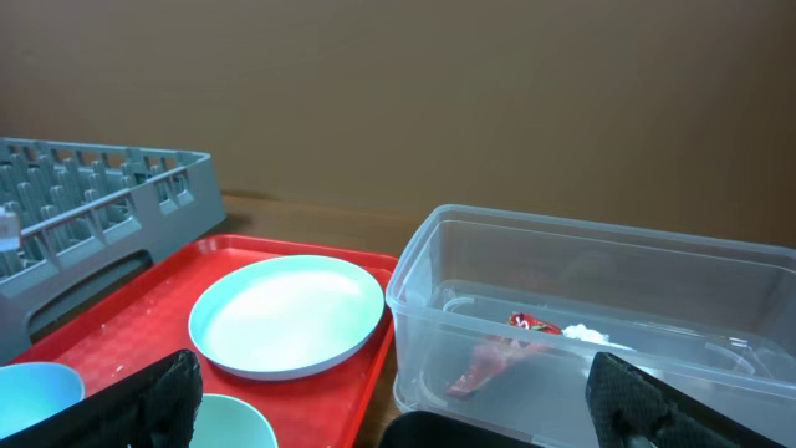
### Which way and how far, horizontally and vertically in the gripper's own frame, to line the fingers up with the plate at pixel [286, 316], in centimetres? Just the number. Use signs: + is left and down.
10.9, 18.0

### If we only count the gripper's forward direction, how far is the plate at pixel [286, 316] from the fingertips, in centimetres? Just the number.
25.3

